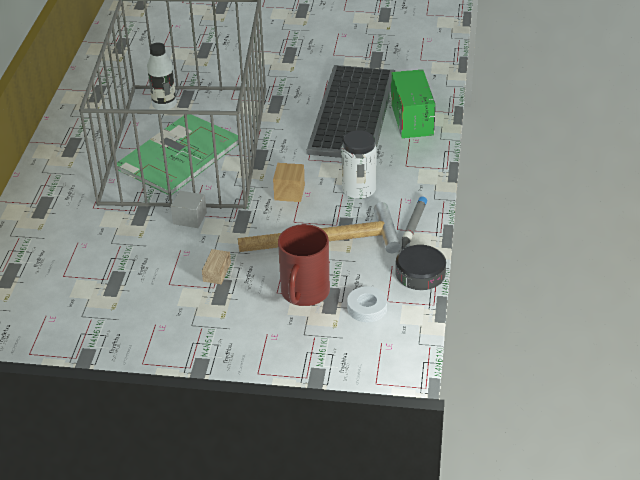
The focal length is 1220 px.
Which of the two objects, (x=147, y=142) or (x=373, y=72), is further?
(x=373, y=72)

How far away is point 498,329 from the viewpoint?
2.833m

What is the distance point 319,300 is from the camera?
2.034 metres

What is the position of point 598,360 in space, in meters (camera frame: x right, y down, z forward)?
(0.626, 0.271, 2.752)

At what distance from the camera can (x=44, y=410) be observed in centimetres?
176.4

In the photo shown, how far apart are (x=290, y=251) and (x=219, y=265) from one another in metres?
0.125

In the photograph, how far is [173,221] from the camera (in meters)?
2.194

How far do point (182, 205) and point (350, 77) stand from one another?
0.537 meters

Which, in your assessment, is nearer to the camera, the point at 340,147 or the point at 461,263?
the point at 340,147

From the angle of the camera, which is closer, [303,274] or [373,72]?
[303,274]

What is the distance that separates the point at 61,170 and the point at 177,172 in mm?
227

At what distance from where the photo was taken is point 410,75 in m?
2.412

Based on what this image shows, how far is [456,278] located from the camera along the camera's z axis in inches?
116.83

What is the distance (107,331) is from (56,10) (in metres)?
0.818

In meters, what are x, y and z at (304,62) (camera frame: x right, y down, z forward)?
(-0.033, -0.376, 2.595)

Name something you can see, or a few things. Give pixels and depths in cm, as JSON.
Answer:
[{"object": "marker", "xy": [413, 221], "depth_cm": 216.6}, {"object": "mug", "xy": [304, 272], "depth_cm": 198.2}]

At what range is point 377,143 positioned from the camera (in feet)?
7.743

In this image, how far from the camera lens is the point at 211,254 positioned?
6.865 feet
